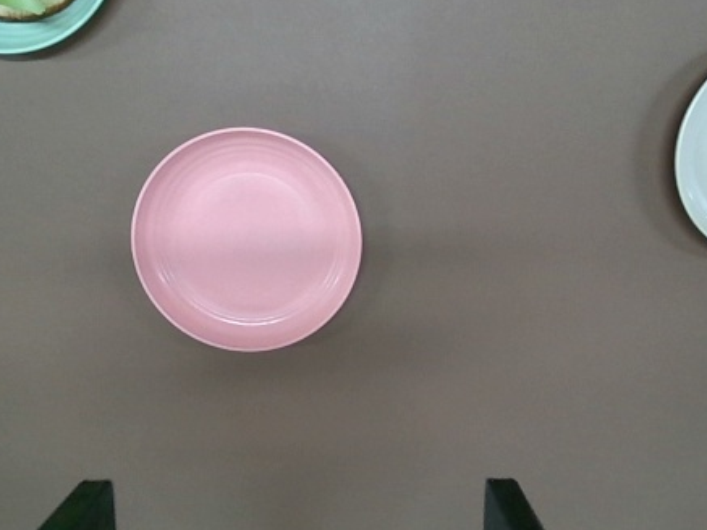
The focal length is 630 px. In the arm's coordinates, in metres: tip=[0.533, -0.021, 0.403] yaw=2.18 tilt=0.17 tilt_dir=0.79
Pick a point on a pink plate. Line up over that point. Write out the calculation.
Pink plate: pixel (245, 223)
Where the gripper would land: (315, 209)
Offset right in the image ≈ -0.062 m
Offset up in the image ≈ -0.013 m
Image right, in the arm's axes = (cos(yaw), sin(yaw)) = (cos(2.18), sin(2.18)) = (-0.572, 0.820)
Image up, in the arm's axes = (-sin(yaw), cos(yaw)) = (-0.820, -0.572)
Move = offset right · image right + offset up · image up = -0.062 · (-0.572, 0.820) + (-0.013) · (-0.820, -0.572) = (0.046, -0.043) m
New position = tip + move = (0.533, -0.021) + (0.046, -0.043) = (0.579, -0.064) m
Length of the move = √(0.046² + (-0.043)²) = 0.063 m
Lined up already (within 0.02 m)? 0.063 ≥ 0.02, so no
